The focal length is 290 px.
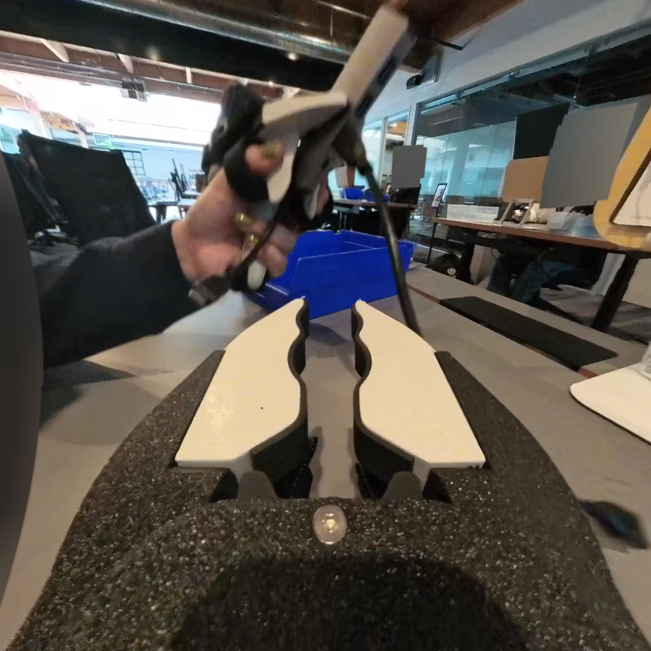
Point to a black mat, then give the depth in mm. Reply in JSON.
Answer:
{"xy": [524, 327], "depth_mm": 463}

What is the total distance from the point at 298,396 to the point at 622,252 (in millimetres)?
1912

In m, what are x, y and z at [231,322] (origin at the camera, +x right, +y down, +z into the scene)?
(-0.142, -0.005, 0.433)

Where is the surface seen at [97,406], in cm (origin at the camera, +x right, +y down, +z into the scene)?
(-20.5, 7.3, 26.1)

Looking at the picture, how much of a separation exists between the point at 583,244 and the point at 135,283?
1785mm

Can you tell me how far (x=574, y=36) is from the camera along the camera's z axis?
3012mm

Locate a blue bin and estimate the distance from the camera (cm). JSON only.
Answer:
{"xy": [343, 268], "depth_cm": 45.0}

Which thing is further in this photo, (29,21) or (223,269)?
(29,21)

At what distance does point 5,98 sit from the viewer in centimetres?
475.1

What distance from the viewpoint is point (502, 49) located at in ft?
12.176

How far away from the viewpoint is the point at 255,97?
0.878 feet

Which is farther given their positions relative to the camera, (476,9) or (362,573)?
(476,9)

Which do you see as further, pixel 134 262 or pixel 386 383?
pixel 134 262

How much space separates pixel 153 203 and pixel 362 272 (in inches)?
122.73

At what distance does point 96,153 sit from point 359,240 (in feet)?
3.677

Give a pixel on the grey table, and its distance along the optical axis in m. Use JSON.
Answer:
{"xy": [537, 396], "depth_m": 0.301}

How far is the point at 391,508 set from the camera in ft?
0.165

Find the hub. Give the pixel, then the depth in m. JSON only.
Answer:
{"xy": [376, 54], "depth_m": 0.161}

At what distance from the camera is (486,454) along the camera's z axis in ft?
0.206

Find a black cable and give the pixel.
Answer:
(391, 243)

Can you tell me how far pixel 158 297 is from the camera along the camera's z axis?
0.260 meters

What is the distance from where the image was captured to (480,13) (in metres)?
3.806
